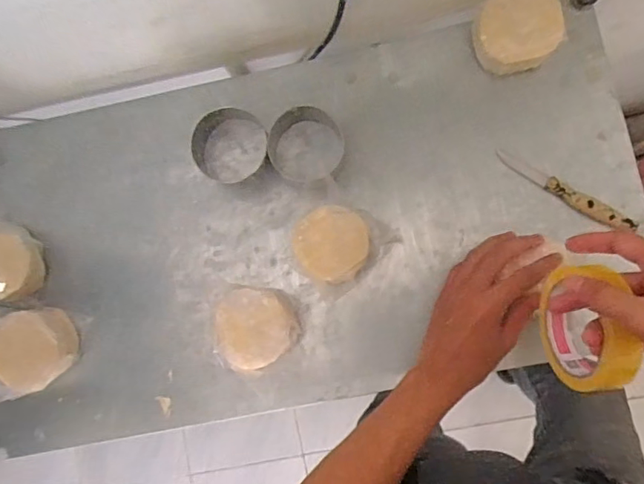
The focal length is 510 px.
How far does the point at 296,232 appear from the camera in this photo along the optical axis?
1.776 feet

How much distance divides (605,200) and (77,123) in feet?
2.02

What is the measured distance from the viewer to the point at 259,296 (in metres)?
0.53

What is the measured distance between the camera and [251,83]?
596 millimetres

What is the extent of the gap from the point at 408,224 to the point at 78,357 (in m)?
0.41

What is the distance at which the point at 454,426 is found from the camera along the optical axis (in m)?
1.22

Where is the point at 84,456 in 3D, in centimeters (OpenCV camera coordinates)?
(-62.4, 56.3, 134.7)

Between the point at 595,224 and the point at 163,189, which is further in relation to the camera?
the point at 163,189

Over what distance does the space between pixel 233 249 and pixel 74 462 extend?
108.7 cm

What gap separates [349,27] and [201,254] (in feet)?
1.01

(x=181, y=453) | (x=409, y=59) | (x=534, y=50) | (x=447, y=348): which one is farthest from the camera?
(x=181, y=453)

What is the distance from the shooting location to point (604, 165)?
1.791 ft

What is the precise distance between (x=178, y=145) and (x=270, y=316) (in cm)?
23.7

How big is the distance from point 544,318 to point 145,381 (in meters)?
0.43

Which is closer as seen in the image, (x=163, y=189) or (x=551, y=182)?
(x=551, y=182)

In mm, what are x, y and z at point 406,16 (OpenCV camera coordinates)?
(95, -252, 572)

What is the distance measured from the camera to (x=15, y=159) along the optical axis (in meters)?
0.64

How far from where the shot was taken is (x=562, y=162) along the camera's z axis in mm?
556

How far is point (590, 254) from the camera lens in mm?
410

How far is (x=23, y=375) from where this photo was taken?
1.783 feet

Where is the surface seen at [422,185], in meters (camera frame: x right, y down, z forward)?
(0.114, -0.064, 0.582)

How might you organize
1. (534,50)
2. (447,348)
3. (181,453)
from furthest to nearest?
(181,453) > (534,50) > (447,348)
